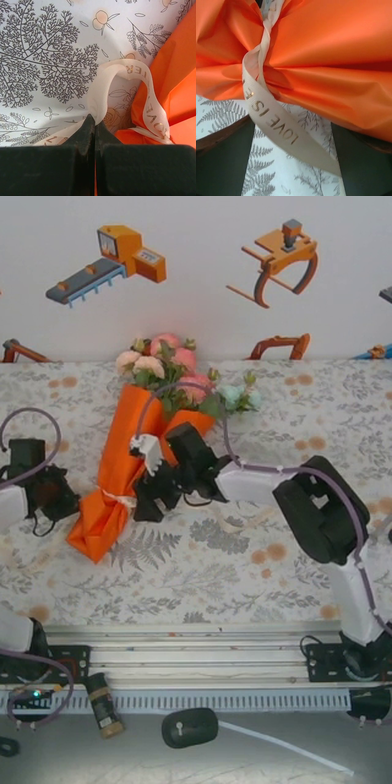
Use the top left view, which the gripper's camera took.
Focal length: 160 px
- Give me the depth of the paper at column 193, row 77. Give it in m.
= 0.137
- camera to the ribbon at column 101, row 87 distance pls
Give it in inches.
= 5.5
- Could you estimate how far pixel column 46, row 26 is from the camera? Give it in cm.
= 11.3
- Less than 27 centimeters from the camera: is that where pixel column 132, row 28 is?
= Yes
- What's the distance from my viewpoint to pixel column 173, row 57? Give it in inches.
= 5.4
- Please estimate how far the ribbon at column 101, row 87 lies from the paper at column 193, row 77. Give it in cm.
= 7.9
